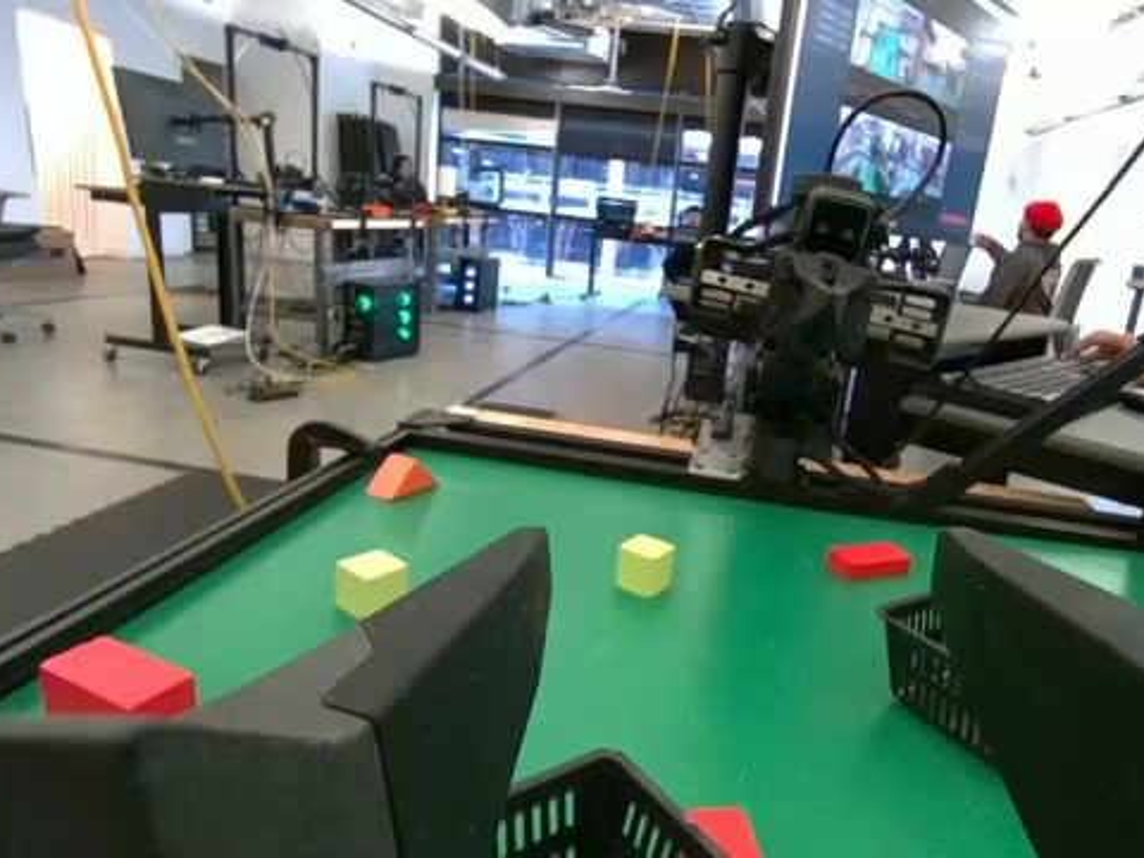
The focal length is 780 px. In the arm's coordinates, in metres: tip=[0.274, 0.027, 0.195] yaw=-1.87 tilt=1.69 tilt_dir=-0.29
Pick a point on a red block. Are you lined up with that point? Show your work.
Red block: at (106, 678)
Where the gripper would land if it went straight down: below the image
Offset right in the image ≈ -0.245 m
Offset up in the image ≈ 0.206 m
Image right, in the arm's axes = (cos(yaw), sin(yaw)) = (cos(-1.87), sin(-1.87)) = (-0.295, -0.956)
Image up, in the arm's axes = (-sin(yaw), cos(yaw)) = (0.956, -0.295)
Move = offset right * image right + offset up * image up = -0.245 * (-0.295, -0.956) + 0.206 * (0.956, -0.295) = (0.269, 0.173) m
New position = tip + move = (0.274, 0.027) + (0.269, 0.173) = (0.543, 0.200) m
Distance to move = sqrt(0.269^2 + 0.173^2) = 0.320 m
Lined up (within 0.02 m)? 0.320 >= 0.02, so no
